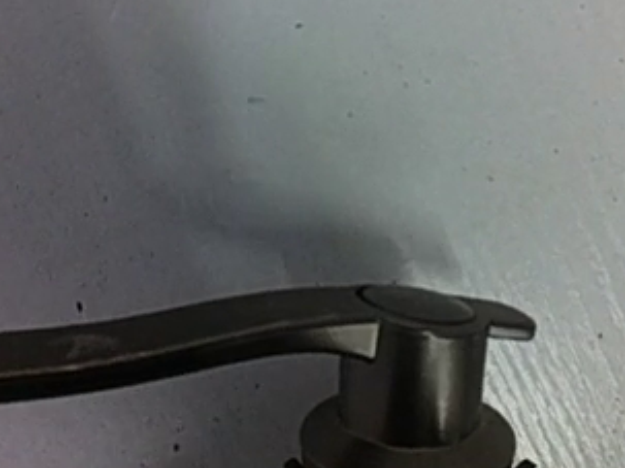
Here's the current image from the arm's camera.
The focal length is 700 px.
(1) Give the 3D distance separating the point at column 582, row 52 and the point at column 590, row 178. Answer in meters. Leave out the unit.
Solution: 0.022
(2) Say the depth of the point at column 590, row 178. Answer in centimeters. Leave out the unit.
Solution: 11.0
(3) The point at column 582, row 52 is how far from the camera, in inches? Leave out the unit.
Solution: 4.3
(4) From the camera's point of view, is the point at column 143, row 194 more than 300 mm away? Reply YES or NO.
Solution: NO.
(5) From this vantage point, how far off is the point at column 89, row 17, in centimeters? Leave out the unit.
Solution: 10.8
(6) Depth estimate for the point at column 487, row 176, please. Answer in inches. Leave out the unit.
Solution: 4.3
